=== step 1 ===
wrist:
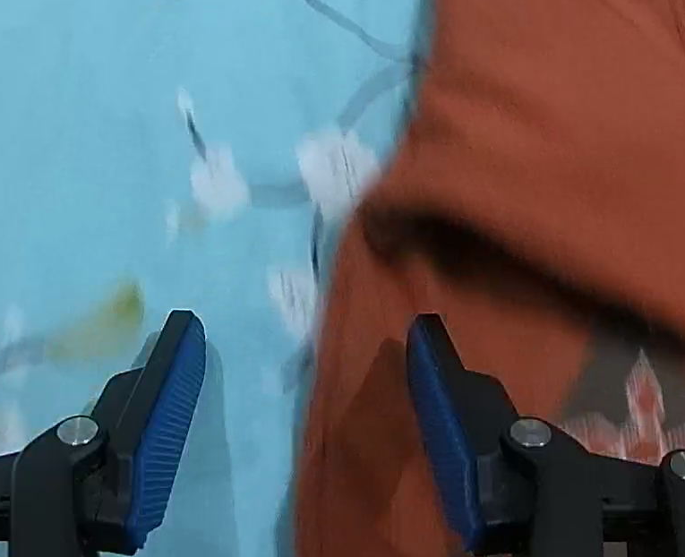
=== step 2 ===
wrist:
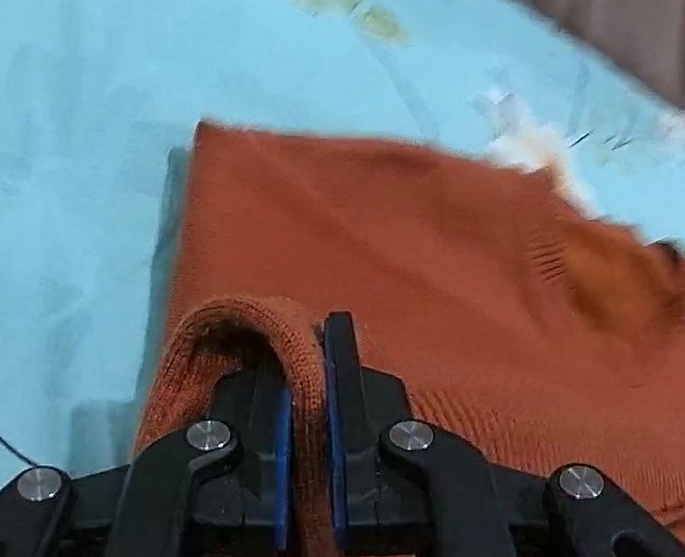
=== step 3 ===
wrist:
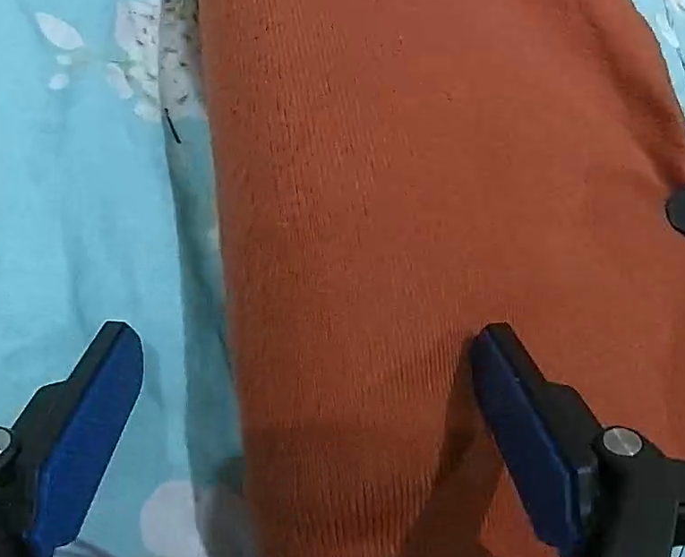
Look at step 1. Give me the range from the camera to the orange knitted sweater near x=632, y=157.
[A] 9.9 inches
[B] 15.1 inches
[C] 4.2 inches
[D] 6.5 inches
D
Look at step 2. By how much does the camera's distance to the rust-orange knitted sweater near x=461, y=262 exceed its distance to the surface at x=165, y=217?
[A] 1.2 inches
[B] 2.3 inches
B
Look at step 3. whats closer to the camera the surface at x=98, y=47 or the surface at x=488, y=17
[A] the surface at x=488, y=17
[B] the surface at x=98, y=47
B
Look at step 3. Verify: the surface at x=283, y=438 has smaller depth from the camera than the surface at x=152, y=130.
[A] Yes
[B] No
A
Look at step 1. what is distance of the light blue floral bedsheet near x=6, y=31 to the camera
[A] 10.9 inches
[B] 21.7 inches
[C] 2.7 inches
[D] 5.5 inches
D
